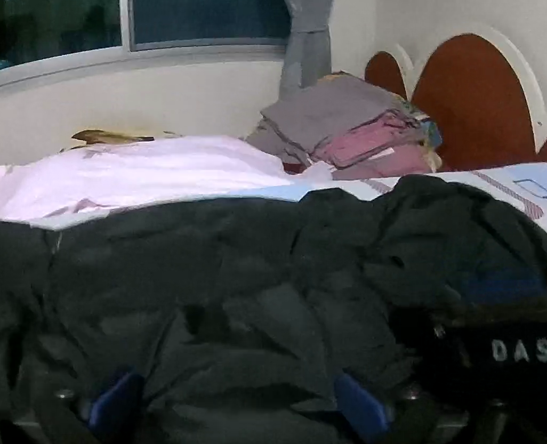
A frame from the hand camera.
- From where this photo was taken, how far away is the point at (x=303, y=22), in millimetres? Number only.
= 1680
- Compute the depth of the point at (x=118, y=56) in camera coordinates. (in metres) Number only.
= 1.530
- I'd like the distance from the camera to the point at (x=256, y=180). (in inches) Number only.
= 24.9
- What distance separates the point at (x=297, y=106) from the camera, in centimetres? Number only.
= 159.1
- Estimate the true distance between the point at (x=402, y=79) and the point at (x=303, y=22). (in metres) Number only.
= 0.514
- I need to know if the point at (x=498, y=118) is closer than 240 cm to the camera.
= Yes.
